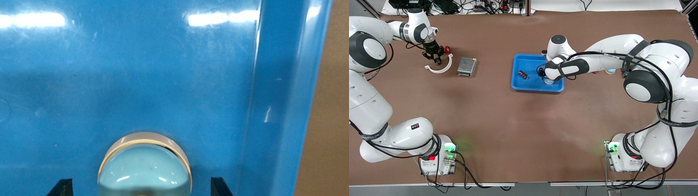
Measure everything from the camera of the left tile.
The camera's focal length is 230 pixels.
You point straight at the light-blue bell near (x=144, y=169) after moving 0.3 cm to the right and 2.3 cm up.
